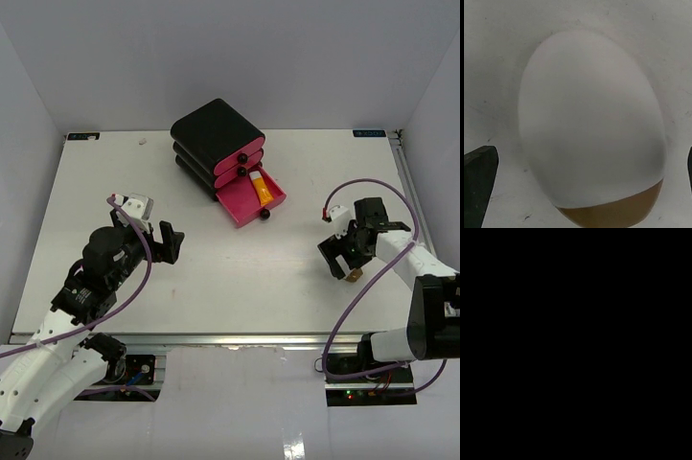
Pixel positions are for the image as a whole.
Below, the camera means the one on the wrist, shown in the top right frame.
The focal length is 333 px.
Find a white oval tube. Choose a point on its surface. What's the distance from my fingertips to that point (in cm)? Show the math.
Where the fingertips would meet: at (591, 154), depth ≈ 14.9 cm
White oval tube: at (589, 138), depth ≈ 15.4 cm
Forward = object depth - fingertip depth = 15.4 - 14.9 = 0.5 cm
Right of the fingertips ≈ -0.1 cm
Down from the fingertips ≈ -0.7 cm
Total distance = √(forward² + right² + down²) = √(0.5² + (-0.1)² + (-0.7)²) = 0.9 cm
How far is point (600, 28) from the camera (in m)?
0.136
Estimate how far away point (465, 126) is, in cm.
15.6
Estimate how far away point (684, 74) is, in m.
0.149
